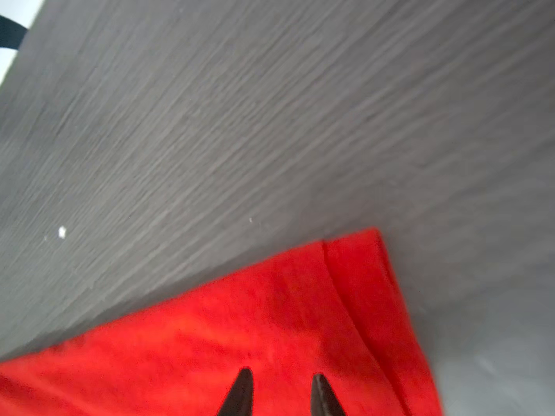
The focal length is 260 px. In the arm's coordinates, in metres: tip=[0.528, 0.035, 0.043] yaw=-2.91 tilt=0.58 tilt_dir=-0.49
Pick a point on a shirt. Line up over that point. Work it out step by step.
Shirt: at (167, 365)
Where the gripper would land: (300, 360)
Error right in the picture ≈ -0.074 m
Error up in the picture ≈ -0.019 m
Picture right, in the arm's axes = (cos(yaw), sin(yaw)) = (cos(-2.91), sin(-2.91)) = (-0.973, -0.230)
Picture up, in the arm's axes = (-sin(yaw), cos(yaw)) = (0.230, -0.973)
Move = error right · picture right + error up · picture up = -0.074 · (-0.973, -0.230) + (-0.019) · (0.230, -0.973) = (0.068, 0.036) m
Goal = tip + move = (0.528, 0.035) + (0.068, 0.036) = (0.596, 0.071) m
Length of the move = √(0.068² + 0.036²) = 0.077 m
Lined up before moving (within 0.02 m)? 0.077 ≥ 0.02, so no
